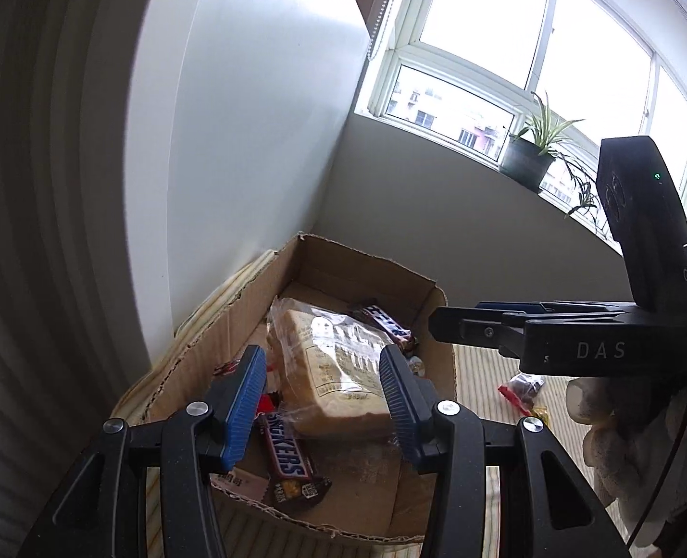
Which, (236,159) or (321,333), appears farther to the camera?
(236,159)

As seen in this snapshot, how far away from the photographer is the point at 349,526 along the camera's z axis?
0.140m

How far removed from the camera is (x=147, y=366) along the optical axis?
17.0 centimetres

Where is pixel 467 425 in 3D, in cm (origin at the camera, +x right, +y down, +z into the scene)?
(3.4, 4.0, 6.8)

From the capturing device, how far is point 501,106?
1.138 m

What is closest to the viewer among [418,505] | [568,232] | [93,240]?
[93,240]

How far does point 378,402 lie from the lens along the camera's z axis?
173 mm

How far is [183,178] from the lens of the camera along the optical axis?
0.511 ft

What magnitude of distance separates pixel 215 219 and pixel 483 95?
1.469 m

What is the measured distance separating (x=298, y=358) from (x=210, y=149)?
5.92 inches

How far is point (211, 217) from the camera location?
0.215 m

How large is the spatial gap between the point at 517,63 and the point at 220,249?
63.90 inches

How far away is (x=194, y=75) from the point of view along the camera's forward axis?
11.9 cm

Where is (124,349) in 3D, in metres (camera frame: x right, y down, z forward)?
(-0.158, 0.052, 0.167)

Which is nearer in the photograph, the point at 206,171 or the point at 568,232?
the point at 206,171

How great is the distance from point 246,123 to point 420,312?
0.261 m

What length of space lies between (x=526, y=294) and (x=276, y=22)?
91.9 cm

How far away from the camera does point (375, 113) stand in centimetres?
124.4

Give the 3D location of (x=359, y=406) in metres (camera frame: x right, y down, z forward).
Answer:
(0.010, 0.076, 0.165)

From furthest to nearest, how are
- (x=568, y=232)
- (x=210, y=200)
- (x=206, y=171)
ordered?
1. (x=568, y=232)
2. (x=210, y=200)
3. (x=206, y=171)

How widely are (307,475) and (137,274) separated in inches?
5.94

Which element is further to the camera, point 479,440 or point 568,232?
point 568,232

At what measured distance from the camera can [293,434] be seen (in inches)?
6.35
